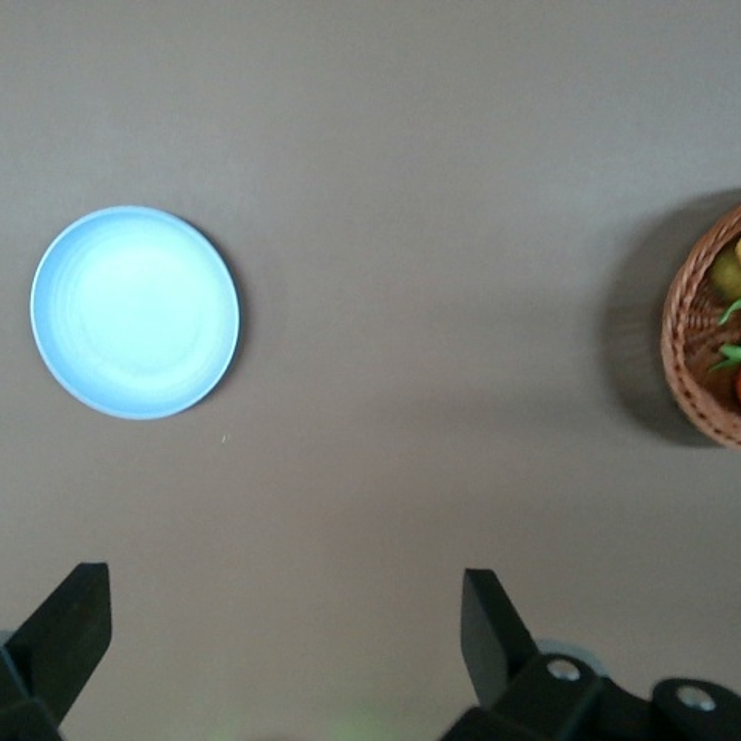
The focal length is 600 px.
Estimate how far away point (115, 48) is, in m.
0.540
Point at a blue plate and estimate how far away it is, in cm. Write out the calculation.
Position in the image: (136, 315)
Edge pixels: (135, 207), (135, 419)
Size in the image = 419 - 207 = 212 px
Physical size ≈ 20.3 cm
Distance = focal length · physical size / size in the image = 600 · 20.3 / 212 = 57.5 cm
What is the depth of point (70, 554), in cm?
64.9
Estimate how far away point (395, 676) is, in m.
0.670
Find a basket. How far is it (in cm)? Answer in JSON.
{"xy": [692, 343], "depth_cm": 56.7}
